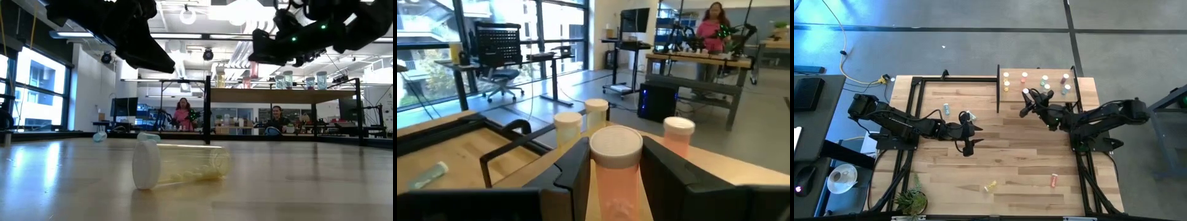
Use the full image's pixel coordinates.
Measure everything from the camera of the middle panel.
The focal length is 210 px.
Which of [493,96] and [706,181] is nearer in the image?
[706,181]

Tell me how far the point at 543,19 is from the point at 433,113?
253.1 centimetres

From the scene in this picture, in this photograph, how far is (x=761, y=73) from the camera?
4834 millimetres

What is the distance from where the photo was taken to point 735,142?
7.428ft

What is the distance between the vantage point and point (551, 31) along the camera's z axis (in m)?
4.32

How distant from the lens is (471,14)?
3.16 meters

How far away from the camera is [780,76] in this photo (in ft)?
15.54

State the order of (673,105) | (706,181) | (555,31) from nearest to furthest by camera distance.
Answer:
1. (706,181)
2. (673,105)
3. (555,31)

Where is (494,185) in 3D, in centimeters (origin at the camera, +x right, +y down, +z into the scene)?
(-9.3, 7.0, 19.5)

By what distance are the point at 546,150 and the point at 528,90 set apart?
3494 mm

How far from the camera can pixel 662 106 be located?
264.0 cm

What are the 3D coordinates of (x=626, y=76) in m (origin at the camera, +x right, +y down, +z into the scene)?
(0.705, -0.708, 4.324)

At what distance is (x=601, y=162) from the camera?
0.10 meters

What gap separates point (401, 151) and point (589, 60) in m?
4.88

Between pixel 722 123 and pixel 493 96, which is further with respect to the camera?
pixel 493 96

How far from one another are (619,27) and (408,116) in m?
3.15

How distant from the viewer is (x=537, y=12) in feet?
12.95
